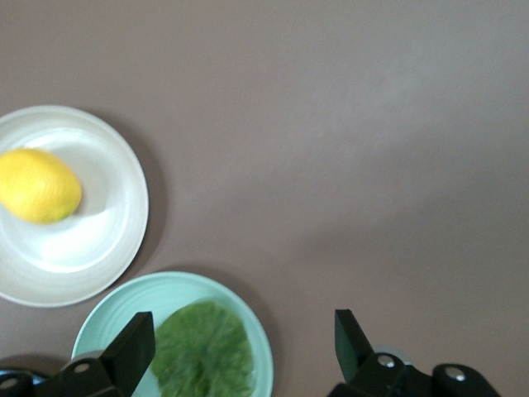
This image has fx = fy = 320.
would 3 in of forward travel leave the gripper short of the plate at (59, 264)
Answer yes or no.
yes
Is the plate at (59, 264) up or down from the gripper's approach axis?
down
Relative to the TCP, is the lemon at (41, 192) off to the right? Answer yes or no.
no
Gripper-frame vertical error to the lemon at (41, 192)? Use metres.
up 0.053 m
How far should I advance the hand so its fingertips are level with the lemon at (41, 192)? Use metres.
0.122 m
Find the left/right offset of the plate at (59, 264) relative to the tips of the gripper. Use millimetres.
left 200 mm
